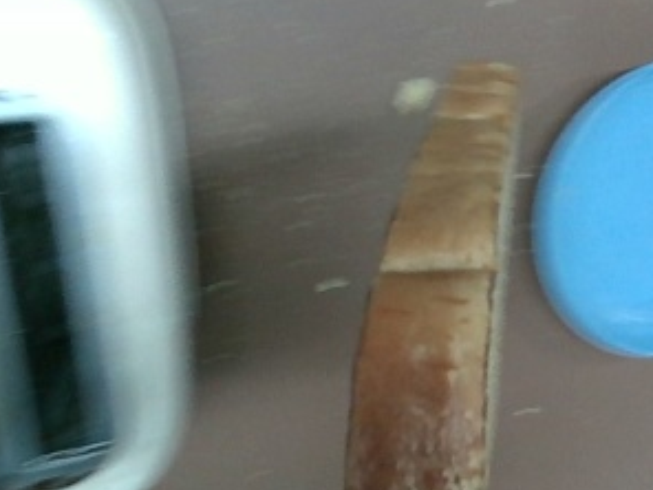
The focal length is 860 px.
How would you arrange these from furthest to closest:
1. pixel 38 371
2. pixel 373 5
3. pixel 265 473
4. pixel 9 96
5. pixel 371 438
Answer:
1. pixel 265 473
2. pixel 373 5
3. pixel 38 371
4. pixel 9 96
5. pixel 371 438

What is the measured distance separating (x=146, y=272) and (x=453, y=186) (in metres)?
0.21

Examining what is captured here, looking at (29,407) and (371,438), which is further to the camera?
(29,407)

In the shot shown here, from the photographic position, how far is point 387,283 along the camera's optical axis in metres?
0.13

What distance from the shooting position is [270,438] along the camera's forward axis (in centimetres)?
54.2

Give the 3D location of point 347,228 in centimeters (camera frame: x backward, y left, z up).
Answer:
(-51.3, -1.4, 1.0)

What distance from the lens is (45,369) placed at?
0.35m

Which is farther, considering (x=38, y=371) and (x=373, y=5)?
(x=373, y=5)

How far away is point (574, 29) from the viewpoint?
19.76 inches

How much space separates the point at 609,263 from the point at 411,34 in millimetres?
200

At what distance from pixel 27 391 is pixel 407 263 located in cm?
25.4

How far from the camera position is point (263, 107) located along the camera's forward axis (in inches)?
19.11

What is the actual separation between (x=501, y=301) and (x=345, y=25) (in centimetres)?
20.0

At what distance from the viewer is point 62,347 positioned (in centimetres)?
35.0

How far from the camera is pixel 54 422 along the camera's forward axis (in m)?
0.35

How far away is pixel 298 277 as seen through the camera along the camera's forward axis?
51.6cm

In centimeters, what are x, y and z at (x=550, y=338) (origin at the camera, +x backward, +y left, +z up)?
(-55.7, -14.9, -6.3)

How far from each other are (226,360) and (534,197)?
8.30 inches

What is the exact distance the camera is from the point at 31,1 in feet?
1.00

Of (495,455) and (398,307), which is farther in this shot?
(495,455)

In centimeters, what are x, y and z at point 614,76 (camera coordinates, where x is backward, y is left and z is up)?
(-51.4, -18.1, 10.6)

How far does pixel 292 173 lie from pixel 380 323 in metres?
0.38

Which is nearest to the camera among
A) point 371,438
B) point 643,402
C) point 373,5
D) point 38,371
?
point 371,438
